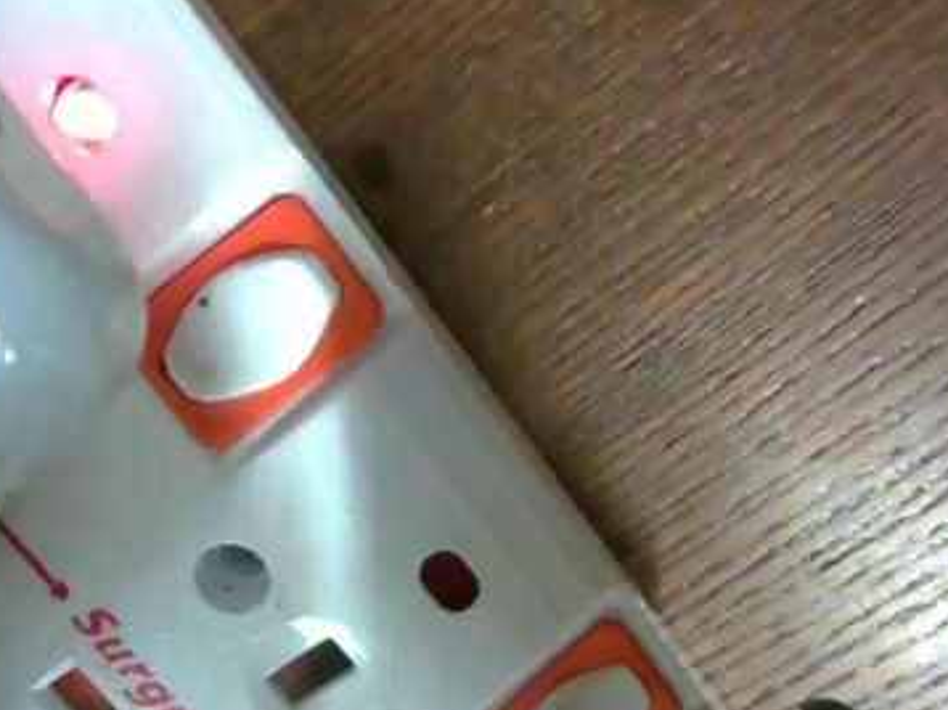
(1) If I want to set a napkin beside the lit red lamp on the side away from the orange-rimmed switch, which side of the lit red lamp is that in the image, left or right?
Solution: left
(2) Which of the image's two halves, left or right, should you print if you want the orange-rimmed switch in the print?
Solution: left
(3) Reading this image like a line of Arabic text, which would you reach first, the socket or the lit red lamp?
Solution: the socket
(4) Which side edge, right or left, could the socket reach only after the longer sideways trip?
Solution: right
